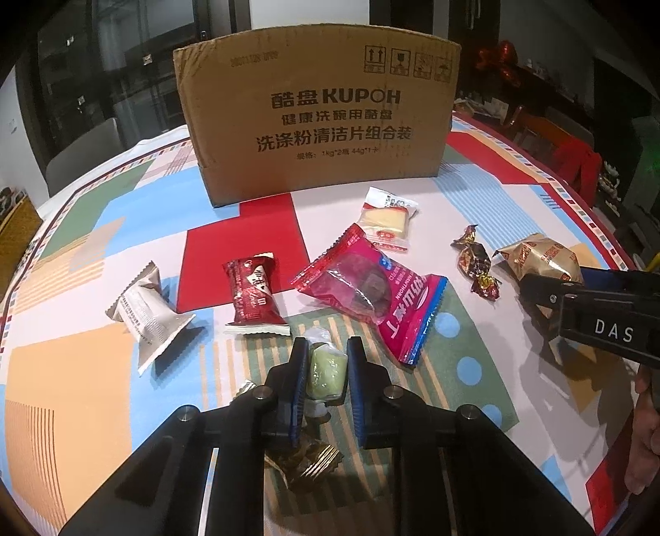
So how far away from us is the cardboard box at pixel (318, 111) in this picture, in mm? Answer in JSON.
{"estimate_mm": 162}
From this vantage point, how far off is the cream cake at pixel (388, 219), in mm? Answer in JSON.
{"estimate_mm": 179}
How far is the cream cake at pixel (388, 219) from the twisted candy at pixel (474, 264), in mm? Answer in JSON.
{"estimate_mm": 71}
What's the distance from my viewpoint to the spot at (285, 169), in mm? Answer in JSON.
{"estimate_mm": 197}
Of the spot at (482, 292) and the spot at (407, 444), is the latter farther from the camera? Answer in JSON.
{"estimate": false}
